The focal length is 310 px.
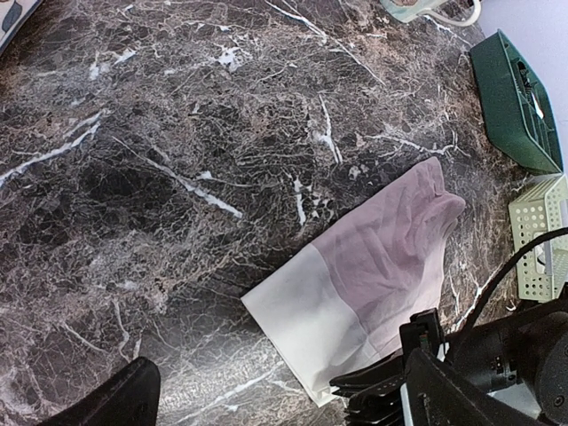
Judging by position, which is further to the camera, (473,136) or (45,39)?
(473,136)

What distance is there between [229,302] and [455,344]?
176 millimetres

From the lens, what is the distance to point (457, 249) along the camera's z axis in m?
0.357

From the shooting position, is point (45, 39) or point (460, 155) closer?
point (45, 39)

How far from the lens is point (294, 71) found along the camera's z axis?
273 mm

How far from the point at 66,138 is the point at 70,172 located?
26 millimetres

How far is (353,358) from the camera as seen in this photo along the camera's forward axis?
266mm

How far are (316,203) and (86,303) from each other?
0.663ft

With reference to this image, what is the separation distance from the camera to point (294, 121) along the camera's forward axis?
26.6cm

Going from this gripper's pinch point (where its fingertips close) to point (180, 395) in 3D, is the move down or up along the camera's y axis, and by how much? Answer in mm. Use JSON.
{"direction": "down", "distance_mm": 84}

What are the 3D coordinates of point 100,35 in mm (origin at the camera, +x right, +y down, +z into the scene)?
(-148, -151, 196)

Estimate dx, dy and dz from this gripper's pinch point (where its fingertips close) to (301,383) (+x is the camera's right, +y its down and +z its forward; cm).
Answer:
(1.9, 9.5, 14.7)

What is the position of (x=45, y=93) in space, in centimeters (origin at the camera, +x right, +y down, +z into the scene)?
(-17.8, -9.3, 17.5)

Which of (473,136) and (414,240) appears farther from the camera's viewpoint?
(473,136)

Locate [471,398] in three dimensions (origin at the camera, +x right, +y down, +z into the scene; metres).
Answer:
(0.049, 0.046, 0.056)

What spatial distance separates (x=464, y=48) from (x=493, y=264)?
16.45 inches

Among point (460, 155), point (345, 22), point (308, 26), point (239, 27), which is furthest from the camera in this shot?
point (460, 155)

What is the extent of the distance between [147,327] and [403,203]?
276 millimetres

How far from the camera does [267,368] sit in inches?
9.04

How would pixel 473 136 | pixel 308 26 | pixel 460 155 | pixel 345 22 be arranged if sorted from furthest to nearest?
pixel 473 136
pixel 460 155
pixel 345 22
pixel 308 26

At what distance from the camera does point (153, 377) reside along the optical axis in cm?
8.8

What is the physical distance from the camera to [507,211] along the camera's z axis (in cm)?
44.9

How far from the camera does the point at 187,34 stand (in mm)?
230

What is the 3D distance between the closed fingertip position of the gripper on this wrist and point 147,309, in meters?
0.141

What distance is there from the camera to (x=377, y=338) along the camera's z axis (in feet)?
0.923

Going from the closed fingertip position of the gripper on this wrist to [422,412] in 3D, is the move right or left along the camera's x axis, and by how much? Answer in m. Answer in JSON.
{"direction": "right", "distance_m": 0.045}

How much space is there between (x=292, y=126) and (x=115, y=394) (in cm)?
24.4
